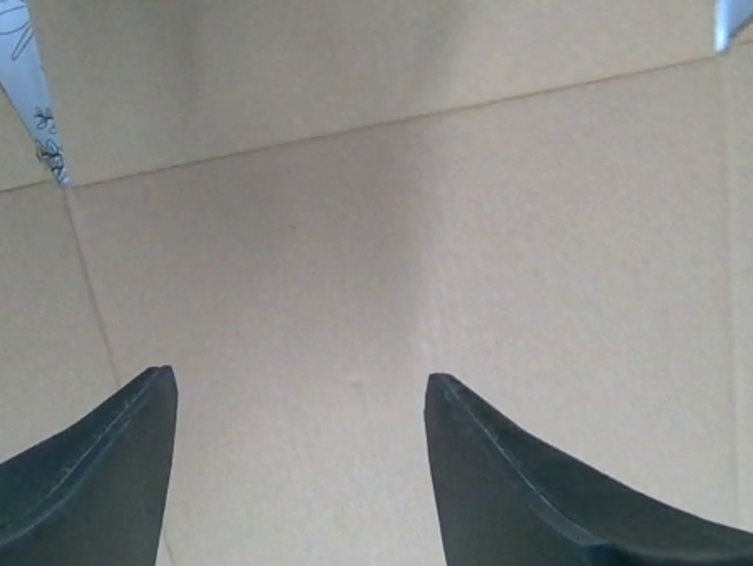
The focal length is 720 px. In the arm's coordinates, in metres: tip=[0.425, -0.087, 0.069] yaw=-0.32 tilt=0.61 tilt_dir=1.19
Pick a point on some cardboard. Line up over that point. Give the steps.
Cardboard: at (584, 213)
Where the gripper would land: (298, 305)
Gap right in the image ≈ 0.081 m
Gap up in the image ≈ 0.027 m
Image right, in the arm's axes = (cos(yaw), sin(yaw)) = (cos(-0.32), sin(-0.32)) = (0.949, -0.315)
Image up, in the arm's axes = (-sin(yaw), cos(yaw)) = (0.315, 0.949)
Move = gap right × image right + gap up × image up = 0.081 × (0.949, -0.315) + 0.027 × (0.315, 0.949) = (0.085, 0.000) m
Goal = tip + move = (0.425, -0.087) + (0.085, 0.000) = (0.510, -0.087) m
Distance to move = √(0.085² + 0.000²) = 0.085 m
Lined up before the move (within 0.02 m)? 0.085 ≥ 0.02, so no
